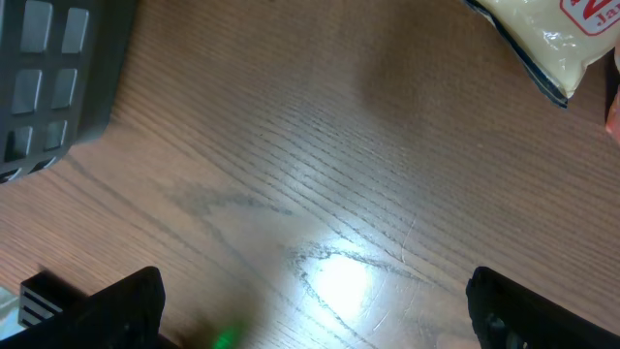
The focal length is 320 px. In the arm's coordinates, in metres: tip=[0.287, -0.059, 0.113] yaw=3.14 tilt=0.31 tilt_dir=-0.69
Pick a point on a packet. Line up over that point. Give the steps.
Packet: pixel (560, 33)
Going straight down, the gripper lands at: (355, 178)
Error right in the image ~ 0.088 m
Error up in the image ~ 0.082 m
Image right, in the arm's axes = (cos(yaw), sin(yaw)) = (cos(3.14), sin(3.14)) = (-1.000, 0.002)
Image up, in the arm's axes = (-sin(yaw), cos(yaw)) = (-0.002, -1.000)
Move = error right * image right + error up * image up = 0.088 * (-1.000, 0.002) + 0.082 * (-0.002, -1.000) = (-0.088, -0.082) m
New position = tip + move = (0.287, -0.059) + (-0.088, -0.082) = (0.199, -0.141) m
Distance to move = sqrt((-0.088)**2 + (-0.082)**2) = 0.120 m
Already lined up (within 0.02 m)? 0.120 >= 0.02, so no
